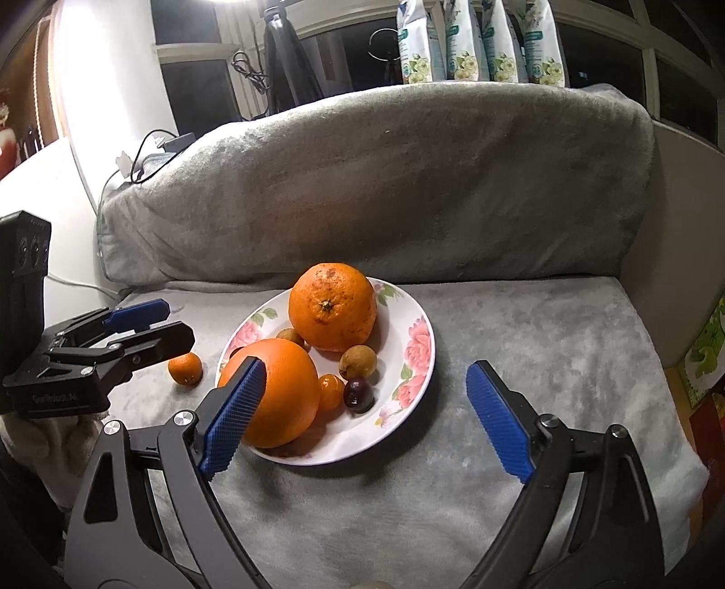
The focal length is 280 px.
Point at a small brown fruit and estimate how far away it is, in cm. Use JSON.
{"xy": [358, 363], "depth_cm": 19.5}
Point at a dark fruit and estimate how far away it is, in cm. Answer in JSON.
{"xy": [358, 395], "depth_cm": 18.1}
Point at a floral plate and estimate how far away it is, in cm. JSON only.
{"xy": [401, 340], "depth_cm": 21.3}
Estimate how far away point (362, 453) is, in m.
0.162
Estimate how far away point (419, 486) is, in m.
0.136
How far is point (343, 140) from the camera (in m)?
0.211
